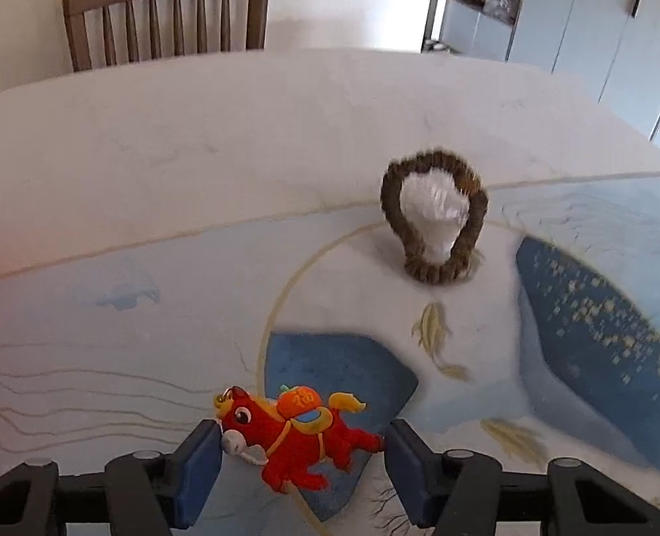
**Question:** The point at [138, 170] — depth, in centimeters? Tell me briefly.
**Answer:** The point at [138, 170] is at a depth of 31.8 cm.

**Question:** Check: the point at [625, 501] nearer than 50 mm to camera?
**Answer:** nope

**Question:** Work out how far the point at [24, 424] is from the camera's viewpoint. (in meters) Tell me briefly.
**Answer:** From where the picture was taken, the point at [24, 424] is about 0.175 m away.

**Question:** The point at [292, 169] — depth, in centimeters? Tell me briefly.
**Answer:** Along the camera's viewing axis, the point at [292, 169] is 33.6 cm out.

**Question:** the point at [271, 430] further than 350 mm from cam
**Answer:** nope

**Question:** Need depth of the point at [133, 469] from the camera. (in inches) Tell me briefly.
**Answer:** From the lens, the point at [133, 469] is about 3.5 in away.

